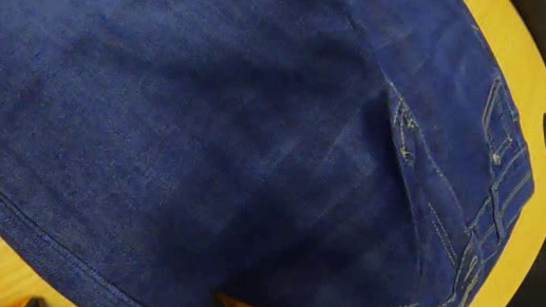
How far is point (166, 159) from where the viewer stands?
0.394ft

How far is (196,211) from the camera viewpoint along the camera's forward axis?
125mm

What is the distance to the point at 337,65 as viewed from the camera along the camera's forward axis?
0.506 ft

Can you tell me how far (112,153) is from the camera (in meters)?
0.112

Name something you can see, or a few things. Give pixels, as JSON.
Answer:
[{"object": "waistband", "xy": [489, 189]}]

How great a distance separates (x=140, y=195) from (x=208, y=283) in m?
0.049

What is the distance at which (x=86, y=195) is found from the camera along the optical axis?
10.8 cm

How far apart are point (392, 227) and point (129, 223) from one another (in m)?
0.126

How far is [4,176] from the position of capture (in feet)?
0.313

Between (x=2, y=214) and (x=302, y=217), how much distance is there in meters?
0.122

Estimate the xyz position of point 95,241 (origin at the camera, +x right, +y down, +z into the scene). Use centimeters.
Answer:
(-6.3, 3.7, 10.9)

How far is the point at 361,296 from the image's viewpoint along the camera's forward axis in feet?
0.502

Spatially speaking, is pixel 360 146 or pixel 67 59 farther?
pixel 360 146

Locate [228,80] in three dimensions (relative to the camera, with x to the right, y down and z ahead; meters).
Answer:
(-0.016, -0.033, 0.133)

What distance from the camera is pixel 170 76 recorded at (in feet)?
0.406

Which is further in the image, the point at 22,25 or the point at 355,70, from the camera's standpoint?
the point at 355,70

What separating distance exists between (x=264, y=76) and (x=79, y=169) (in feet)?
0.278
